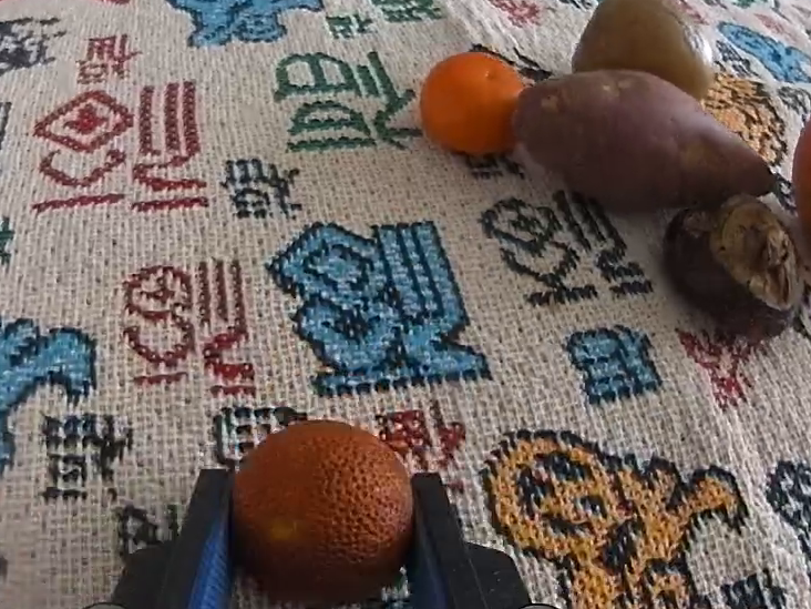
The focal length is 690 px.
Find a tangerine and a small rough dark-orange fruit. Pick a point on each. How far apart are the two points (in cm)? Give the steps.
Tangerine: at (474, 90), depth ≈ 18.3 cm
Small rough dark-orange fruit: at (320, 495), depth ≈ 10.4 cm
Gap across the image ≈ 10.2 cm
Depth gap = 18.3 - 10.4 = 7.9 cm
Total distance = √(gap across the image² + depth gap²) = √(10.2² + 7.9²) = 12.9 cm
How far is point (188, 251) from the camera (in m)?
0.170
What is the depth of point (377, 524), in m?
0.104
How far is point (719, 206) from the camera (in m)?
0.162
